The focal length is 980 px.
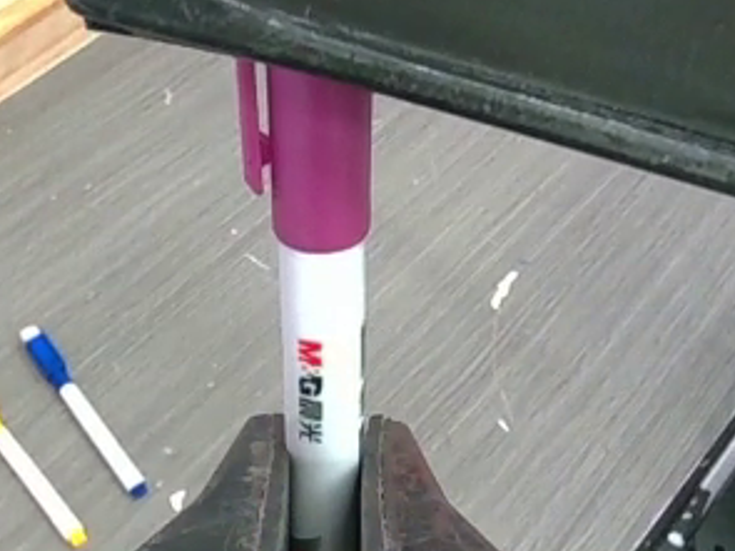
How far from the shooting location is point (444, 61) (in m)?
0.088

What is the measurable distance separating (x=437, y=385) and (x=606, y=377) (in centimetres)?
10.4

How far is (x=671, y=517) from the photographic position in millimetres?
538

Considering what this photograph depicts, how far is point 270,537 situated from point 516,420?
46.3 cm

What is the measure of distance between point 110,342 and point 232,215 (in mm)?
112

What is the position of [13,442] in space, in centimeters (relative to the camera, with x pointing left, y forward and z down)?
(17.8, 48.1, 8.4)

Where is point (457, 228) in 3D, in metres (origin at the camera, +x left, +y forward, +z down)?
(-0.056, 0.618, -0.029)

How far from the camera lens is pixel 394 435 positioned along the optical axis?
5.27 inches

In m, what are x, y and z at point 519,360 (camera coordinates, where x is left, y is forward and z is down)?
(-0.088, 0.573, 0.050)

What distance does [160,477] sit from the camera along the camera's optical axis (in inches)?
19.36

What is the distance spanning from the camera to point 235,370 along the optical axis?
53.4 cm

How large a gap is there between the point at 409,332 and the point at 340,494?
44.4cm

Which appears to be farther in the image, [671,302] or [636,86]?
[671,302]

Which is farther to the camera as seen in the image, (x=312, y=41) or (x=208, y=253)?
(x=208, y=253)

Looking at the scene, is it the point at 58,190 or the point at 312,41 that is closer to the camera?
the point at 312,41

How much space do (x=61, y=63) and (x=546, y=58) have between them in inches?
23.27

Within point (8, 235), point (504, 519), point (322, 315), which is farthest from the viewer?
point (8, 235)

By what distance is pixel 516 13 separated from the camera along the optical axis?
0.089 m

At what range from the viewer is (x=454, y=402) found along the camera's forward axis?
1.802ft

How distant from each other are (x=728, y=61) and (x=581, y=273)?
0.533 m

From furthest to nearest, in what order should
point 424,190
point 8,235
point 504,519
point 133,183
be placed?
point 424,190 → point 133,183 → point 8,235 → point 504,519

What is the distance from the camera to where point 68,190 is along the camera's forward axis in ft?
1.894

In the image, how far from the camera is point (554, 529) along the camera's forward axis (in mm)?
519
